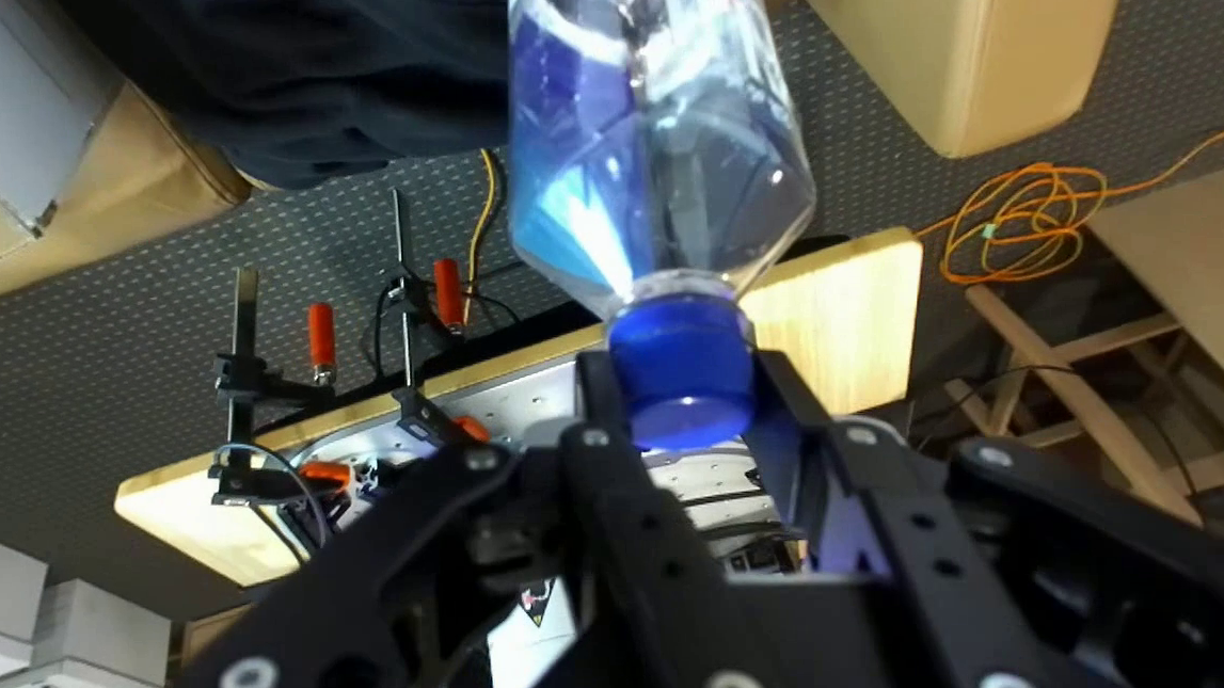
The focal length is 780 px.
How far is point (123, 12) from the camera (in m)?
0.532
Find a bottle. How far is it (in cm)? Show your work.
Location: (658, 145)
Edge pixels: (509, 196), (815, 196)
Size in pixels = 815 - 509 = 306 px
Physical size ≈ 7.1 cm
Distance = focal length * physical size / size in pixels = 780 * 7.1 / 306 = 18.1 cm
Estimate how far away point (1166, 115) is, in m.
1.602
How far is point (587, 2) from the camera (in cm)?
18.1
